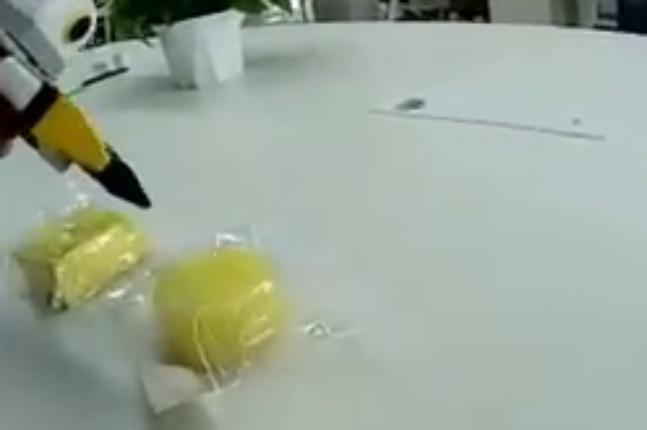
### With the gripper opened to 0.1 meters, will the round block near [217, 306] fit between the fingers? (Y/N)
Y

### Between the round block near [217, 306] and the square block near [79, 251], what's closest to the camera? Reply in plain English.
the round block

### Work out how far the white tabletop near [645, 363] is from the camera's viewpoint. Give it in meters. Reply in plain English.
Maybe 0.253 meters.

